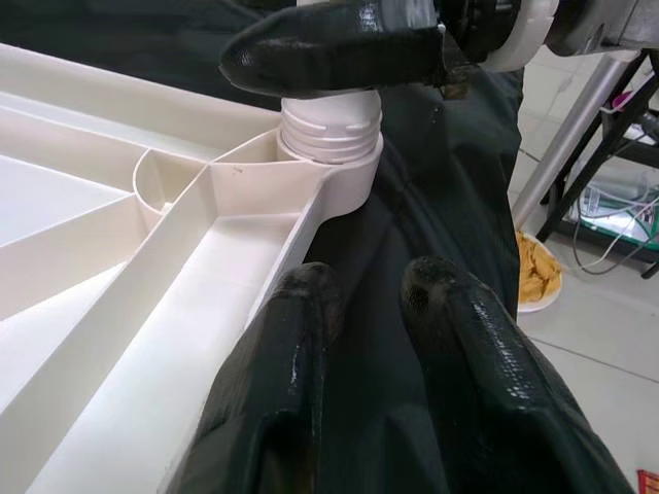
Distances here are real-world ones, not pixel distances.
How long would a straight line from the spot at (340,35) to the spot at (635,389) be?
1078 millimetres.
What's farther from the viewpoint: the spot at (379,146) or the spot at (151,240)?
The spot at (379,146).
What's the camera's distance to the spot at (327,157)?
173 millimetres.
Estimate the distance between the camera and the spot at (627,207).
1070 millimetres.
